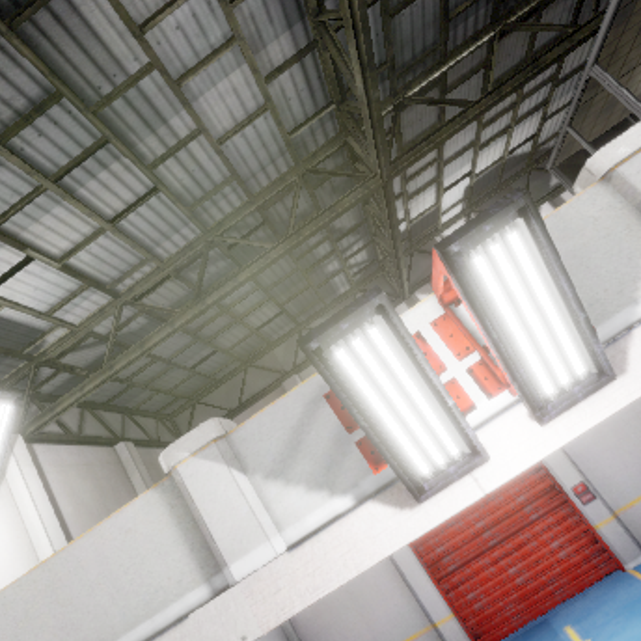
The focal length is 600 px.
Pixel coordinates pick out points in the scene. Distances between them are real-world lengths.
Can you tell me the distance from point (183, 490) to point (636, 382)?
3.42m

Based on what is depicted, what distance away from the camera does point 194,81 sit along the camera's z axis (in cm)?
694

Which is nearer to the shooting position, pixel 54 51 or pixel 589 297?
pixel 589 297

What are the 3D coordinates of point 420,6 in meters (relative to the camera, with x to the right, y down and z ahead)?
(1.33, -4.37, 8.39)

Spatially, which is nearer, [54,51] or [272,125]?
[54,51]

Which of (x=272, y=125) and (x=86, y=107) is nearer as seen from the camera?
(x=86, y=107)

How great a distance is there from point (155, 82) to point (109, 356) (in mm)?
4925

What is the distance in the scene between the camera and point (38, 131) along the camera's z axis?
20.1 ft

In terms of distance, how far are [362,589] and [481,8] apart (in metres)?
13.2

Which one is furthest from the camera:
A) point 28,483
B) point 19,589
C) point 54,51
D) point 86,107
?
point 28,483

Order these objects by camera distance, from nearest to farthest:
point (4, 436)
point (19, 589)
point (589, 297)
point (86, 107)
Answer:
point (589, 297)
point (19, 589)
point (86, 107)
point (4, 436)

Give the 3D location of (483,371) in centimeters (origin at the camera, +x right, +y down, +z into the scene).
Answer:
(117, 37, 464)

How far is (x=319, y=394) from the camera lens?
15.8 ft

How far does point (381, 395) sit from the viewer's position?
13.1ft

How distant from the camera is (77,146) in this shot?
261 inches

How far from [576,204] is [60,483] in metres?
9.26

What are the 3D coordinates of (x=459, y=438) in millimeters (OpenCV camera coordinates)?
(915, 800, 4267)

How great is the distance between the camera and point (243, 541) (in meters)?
4.59

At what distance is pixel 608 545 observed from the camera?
48.7ft

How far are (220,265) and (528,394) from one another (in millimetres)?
8001

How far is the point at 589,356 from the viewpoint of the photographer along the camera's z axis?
167 inches

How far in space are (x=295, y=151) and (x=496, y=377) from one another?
5969mm

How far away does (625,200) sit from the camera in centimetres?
475
